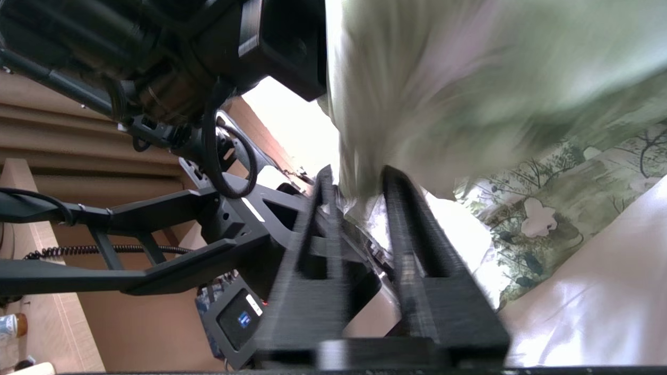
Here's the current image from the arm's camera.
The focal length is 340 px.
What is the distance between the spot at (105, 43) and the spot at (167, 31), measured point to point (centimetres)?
3.4 cm

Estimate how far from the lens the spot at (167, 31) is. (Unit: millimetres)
196 mm

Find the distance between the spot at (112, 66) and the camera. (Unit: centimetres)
19.9 cm

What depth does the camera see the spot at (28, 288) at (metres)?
0.216 m

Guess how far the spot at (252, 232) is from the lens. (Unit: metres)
0.363 m

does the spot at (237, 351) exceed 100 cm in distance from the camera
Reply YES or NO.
NO

